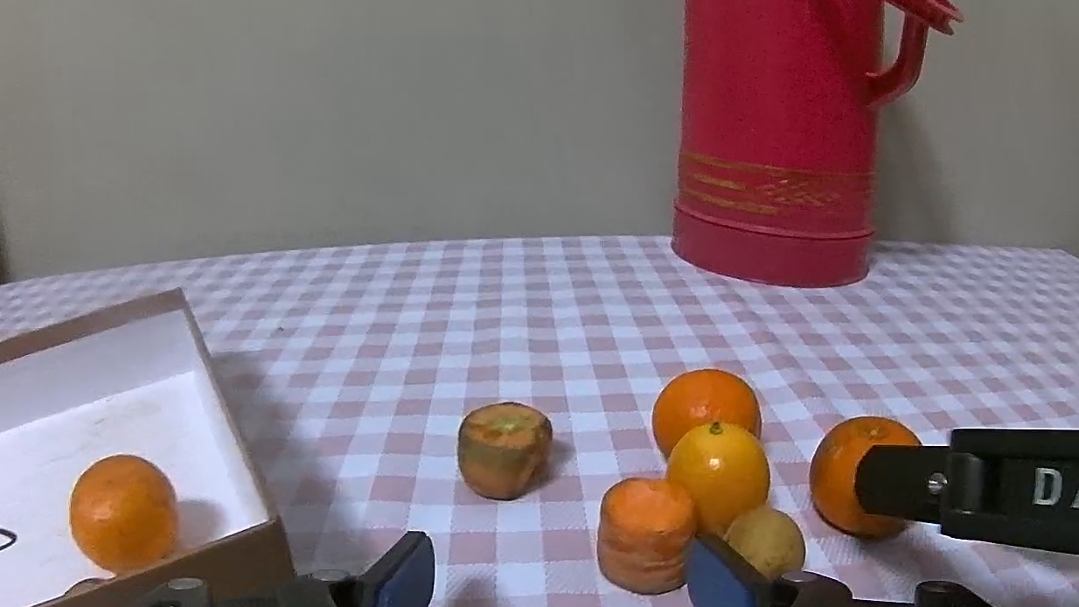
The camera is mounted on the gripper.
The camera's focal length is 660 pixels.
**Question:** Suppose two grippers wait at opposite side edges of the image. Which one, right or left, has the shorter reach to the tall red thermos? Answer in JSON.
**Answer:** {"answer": "right"}

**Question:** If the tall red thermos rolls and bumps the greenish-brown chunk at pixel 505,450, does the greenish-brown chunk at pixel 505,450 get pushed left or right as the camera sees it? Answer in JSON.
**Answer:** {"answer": "left"}

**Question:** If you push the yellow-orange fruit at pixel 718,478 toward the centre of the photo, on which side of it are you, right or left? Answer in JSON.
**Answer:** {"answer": "right"}

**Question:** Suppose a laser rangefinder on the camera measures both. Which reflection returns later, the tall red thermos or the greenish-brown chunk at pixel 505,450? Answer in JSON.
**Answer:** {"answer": "the tall red thermos"}

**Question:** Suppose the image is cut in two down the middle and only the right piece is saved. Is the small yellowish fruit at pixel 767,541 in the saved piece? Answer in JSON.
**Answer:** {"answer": "yes"}

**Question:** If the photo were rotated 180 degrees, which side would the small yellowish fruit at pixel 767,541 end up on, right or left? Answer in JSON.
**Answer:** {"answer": "left"}

